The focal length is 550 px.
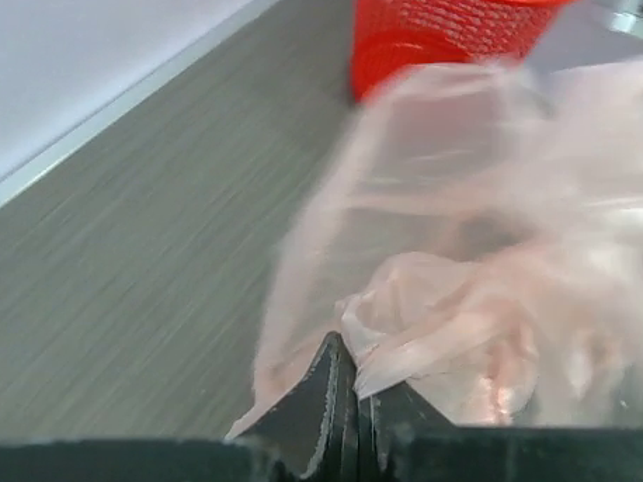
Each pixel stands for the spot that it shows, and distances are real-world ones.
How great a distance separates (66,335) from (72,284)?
0.165ft

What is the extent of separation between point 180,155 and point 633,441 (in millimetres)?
613

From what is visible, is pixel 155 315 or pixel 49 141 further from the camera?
pixel 49 141

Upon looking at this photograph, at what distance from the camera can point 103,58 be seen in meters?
0.610

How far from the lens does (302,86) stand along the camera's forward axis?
2.268ft

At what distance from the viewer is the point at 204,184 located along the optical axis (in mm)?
595

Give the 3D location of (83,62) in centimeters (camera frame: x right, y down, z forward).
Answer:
(-24.0, -18.0, 59.2)

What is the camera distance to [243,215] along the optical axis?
0.578 meters

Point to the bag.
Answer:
[549,263]

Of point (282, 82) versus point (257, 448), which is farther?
point (282, 82)

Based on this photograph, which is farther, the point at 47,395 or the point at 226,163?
the point at 226,163

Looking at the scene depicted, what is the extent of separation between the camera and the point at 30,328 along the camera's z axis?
1.616ft

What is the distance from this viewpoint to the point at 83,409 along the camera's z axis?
1.502 ft

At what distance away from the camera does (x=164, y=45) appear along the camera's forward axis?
0.681m

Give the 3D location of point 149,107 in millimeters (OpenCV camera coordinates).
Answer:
(-191, -148, 646)

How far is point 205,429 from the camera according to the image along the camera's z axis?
457mm

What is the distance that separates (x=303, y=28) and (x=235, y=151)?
232 mm

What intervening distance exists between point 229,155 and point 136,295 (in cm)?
18.9
